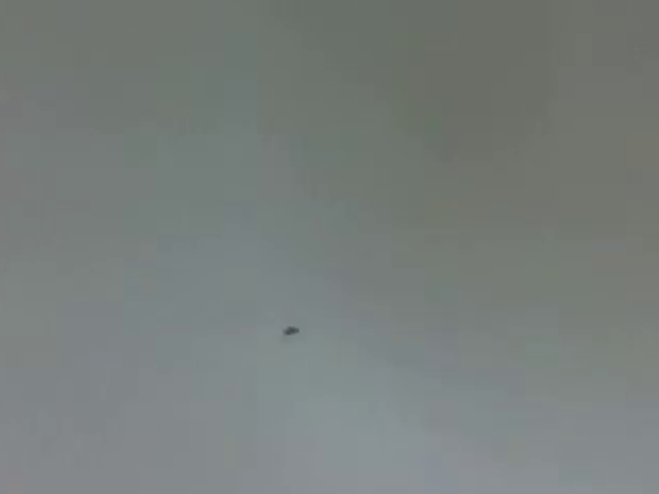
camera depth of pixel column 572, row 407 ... 0.243 metres
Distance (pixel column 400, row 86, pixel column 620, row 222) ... 0.050 metres
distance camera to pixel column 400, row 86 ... 0.224 metres
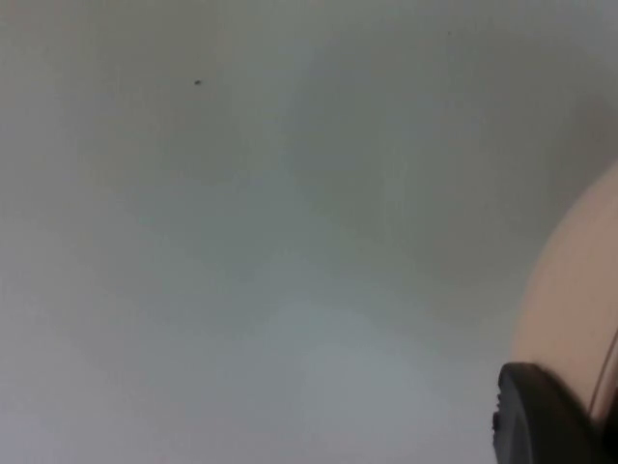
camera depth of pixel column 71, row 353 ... 0.250 metres
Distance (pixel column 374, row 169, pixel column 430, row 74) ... 0.045 metres
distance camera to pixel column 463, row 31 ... 0.249 metres
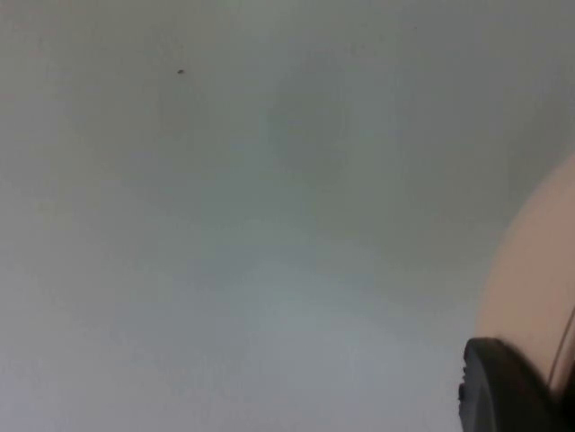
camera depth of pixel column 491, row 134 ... 0.257 metres
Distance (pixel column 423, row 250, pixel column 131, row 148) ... 0.142 metres
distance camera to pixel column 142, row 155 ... 0.243 metres
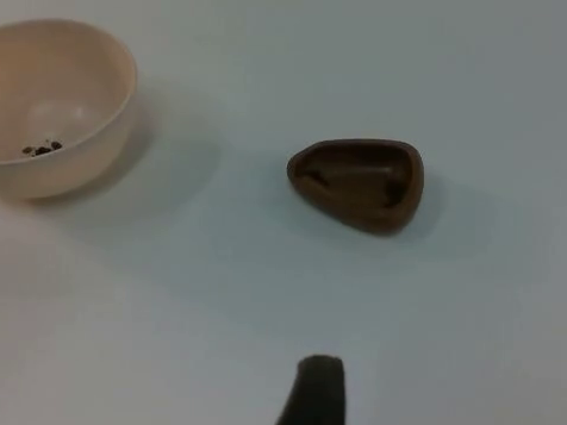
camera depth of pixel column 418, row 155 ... 0.501 metres
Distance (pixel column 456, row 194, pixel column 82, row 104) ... 0.292 metres
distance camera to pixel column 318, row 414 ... 0.095 metres
